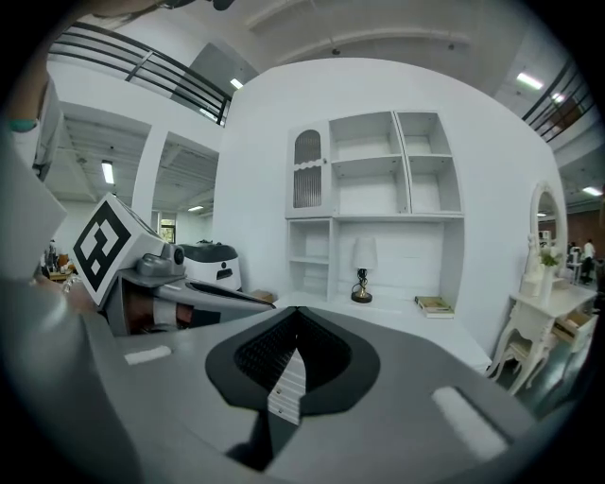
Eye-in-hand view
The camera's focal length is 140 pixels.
Measured from the camera, the spot at [253, 192] is 1.4m away.
Out of the spot at [371, 225] and the spot at [225, 125], the one further from the camera is the spot at [225, 125].
Compared with the spot at [254, 259], the spot at [207, 213] is farther from the lens by 3.3m.
The nearer to the camera, of the spot at [424, 192] and the spot at [235, 153], is the spot at [424, 192].
